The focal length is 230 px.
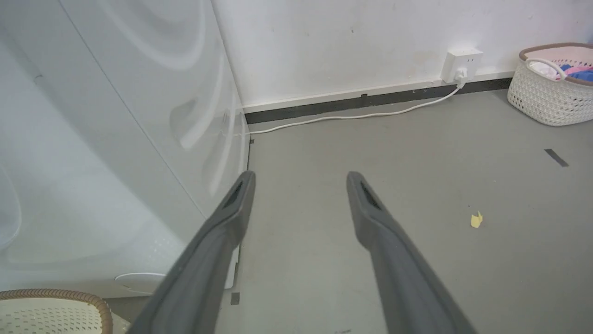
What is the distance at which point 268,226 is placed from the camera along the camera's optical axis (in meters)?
0.514

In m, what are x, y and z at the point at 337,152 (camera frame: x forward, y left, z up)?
(0.650, -0.121, 0.034)

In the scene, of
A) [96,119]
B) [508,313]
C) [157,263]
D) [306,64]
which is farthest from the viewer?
[306,64]

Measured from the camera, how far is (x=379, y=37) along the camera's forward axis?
620 mm

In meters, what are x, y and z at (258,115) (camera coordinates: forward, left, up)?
(0.764, 0.121, 0.164)

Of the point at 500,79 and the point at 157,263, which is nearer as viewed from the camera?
the point at 157,263

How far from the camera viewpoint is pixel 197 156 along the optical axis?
0.327m

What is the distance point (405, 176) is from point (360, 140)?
16.7 centimetres

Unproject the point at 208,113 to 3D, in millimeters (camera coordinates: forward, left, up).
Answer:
(398, 151, 89)

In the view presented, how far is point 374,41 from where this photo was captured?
0.625 m

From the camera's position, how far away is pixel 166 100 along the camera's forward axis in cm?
26.4

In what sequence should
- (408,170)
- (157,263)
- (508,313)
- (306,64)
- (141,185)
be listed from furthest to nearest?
(306,64) → (408,170) → (508,313) → (157,263) → (141,185)

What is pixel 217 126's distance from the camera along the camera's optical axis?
1.447 feet

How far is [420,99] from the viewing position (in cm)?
75.3

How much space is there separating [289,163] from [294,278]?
12.01 inches

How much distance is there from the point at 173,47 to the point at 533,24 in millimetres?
973

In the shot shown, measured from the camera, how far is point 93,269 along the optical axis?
0.299 m

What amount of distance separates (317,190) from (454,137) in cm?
42.6

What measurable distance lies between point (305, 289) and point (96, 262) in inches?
12.76

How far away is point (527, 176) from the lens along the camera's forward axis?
1.704ft

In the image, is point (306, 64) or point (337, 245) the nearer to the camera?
point (337, 245)

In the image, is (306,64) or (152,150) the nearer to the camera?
(152,150)

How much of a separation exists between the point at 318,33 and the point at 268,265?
0.581 meters
